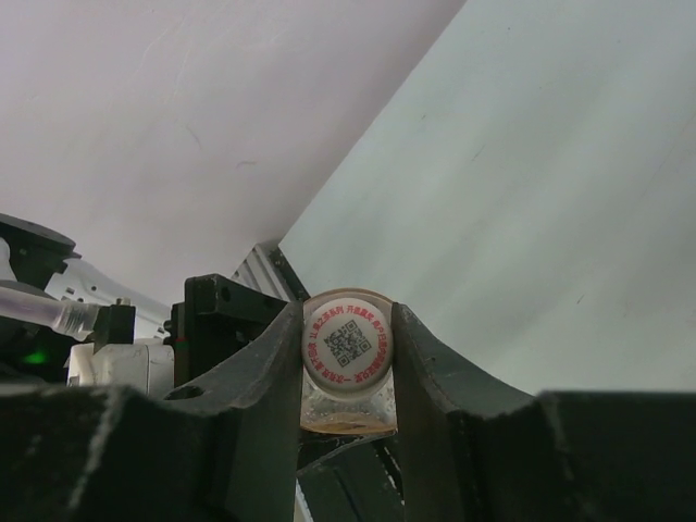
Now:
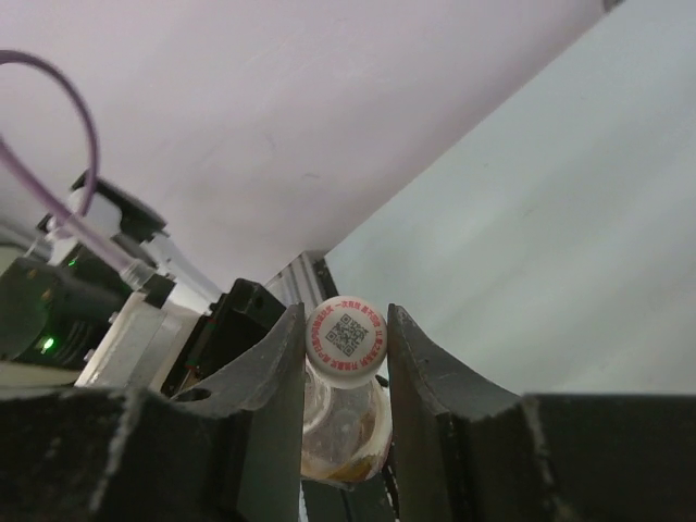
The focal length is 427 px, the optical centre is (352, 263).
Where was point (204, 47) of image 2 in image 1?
[92, 40]
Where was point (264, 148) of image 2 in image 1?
[188, 142]
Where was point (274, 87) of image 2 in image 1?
[183, 73]
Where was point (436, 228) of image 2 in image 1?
[386, 192]
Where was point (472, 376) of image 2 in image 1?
on the gripper
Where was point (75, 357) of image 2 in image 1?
moved
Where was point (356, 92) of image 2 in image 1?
[274, 64]
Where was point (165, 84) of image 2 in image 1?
[57, 89]
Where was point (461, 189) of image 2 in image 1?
[404, 147]
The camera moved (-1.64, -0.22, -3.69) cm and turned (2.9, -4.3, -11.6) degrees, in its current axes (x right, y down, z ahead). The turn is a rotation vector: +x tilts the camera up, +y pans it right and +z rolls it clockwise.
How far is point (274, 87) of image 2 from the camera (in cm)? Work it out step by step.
In image 1: (183, 73)
Lens distortion: small
Without the rotation = (183, 73) rotated by (-2.9, 4.3, 11.6) degrees = (259, 77)
Shift in x = 259 - 274 = -15 px
Pixels from centre = 259 - 352 = -93 px
Depth = (focal length * move right - pixels from centre * move ahead) / shift = (427 * (-1.64) - (-93) * (-3.69)) / (-15) = (-700.28 - 343.17) / (-15) = -1043.45 / (-15) = 69.6 cm
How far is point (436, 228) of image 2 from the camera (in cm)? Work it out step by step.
In image 1: (386, 192)
Lens distortion: small
Without the rotation = (386, 192) rotated by (-2.9, 4.3, 11.6) degrees = (429, 225)
Shift in x = 429 - 436 = -7 px, too small to triangulate
Estimated depth: about 68.5 cm
